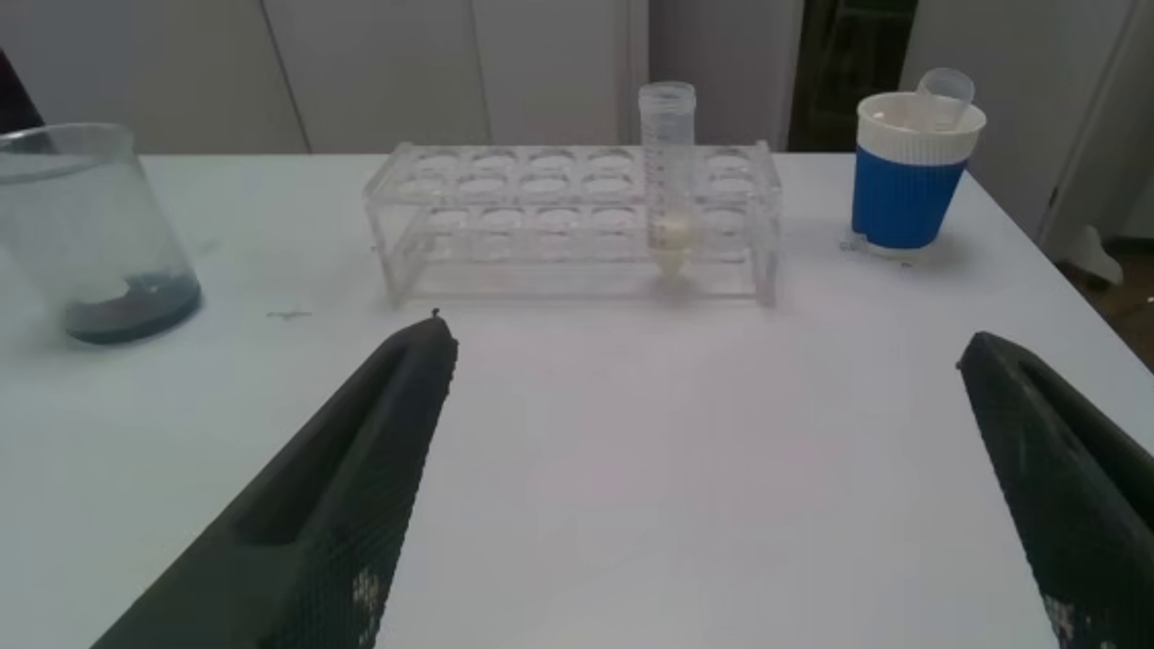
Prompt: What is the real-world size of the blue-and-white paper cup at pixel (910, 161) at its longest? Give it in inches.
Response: 3.9 in

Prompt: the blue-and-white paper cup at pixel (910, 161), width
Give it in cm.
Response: 6.3 cm

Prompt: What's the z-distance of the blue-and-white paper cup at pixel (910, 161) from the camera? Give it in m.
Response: 0.407 m

